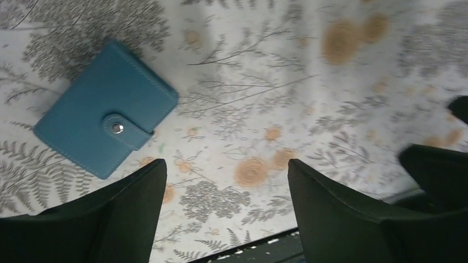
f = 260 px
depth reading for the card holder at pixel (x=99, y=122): 21.6 centimeters
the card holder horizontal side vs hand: left
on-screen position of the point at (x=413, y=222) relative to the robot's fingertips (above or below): below
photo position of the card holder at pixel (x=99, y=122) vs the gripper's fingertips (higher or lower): higher
